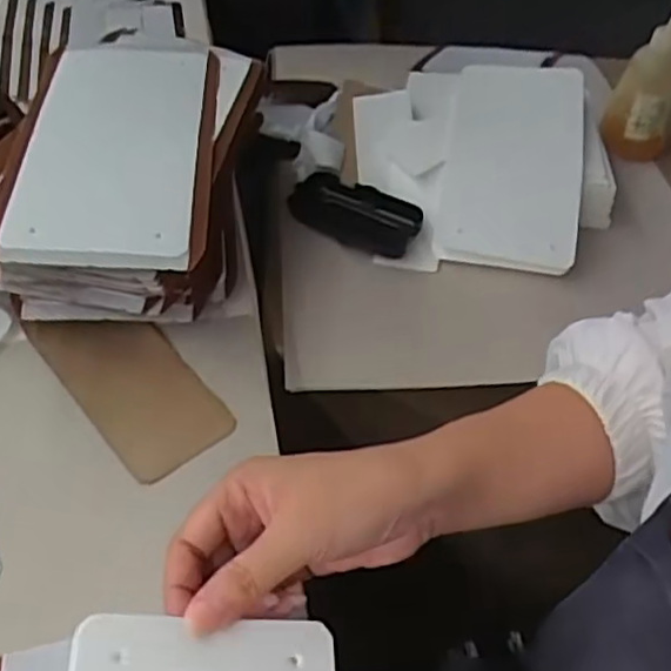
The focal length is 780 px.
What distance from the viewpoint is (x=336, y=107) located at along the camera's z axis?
2.544ft

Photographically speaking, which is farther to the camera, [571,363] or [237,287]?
[237,287]

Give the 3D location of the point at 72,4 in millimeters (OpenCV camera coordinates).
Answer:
(-282, -355, 841)

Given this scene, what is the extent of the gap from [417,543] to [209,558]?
9.8cm

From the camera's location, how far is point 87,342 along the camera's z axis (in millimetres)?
516

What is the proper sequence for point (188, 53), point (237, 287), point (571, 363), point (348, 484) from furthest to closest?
1. point (188, 53)
2. point (237, 287)
3. point (571, 363)
4. point (348, 484)

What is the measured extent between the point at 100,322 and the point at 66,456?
95 millimetres

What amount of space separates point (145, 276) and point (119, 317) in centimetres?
5.6

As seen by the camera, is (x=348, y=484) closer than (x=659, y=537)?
No

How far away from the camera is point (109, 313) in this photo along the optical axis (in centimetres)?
51.3

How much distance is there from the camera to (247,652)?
337 millimetres

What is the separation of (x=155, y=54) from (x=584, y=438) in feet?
1.46

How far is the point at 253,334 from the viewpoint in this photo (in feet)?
1.79

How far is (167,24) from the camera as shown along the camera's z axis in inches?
33.03

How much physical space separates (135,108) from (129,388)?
281 mm

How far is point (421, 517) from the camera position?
0.37 m

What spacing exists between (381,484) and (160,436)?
0.18 meters

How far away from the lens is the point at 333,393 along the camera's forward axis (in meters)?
0.55

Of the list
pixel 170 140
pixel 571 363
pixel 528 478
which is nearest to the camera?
pixel 528 478

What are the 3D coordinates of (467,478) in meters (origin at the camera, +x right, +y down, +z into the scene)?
(0.063, 0.068, 0.371)

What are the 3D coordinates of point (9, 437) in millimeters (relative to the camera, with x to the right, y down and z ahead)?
(-194, 61, 472)

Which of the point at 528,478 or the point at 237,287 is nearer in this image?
the point at 528,478

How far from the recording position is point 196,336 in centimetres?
53.3
